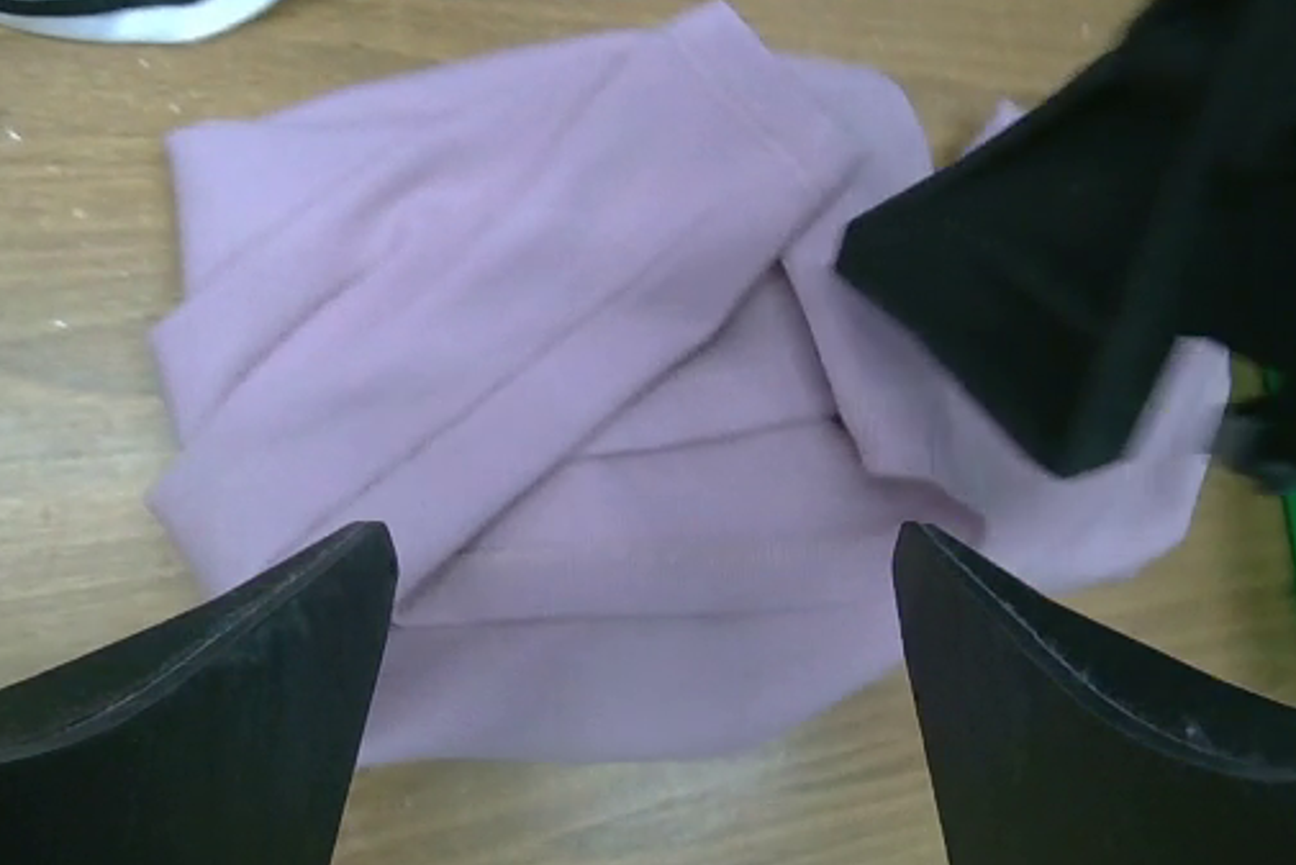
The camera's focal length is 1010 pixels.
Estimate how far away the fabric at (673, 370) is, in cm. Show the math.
Actual size ≈ 18.7 cm
Edge pixels: (595, 36), (760, 738)
Size in the image = √((760 - 595)² + (738 - 36)²) = 721 px
Depth = focal length × actual size / size in the image = 1010 × 18.7 / 721 = 26.2 cm
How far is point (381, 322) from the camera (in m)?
0.247
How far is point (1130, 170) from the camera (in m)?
0.156
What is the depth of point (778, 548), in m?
0.254
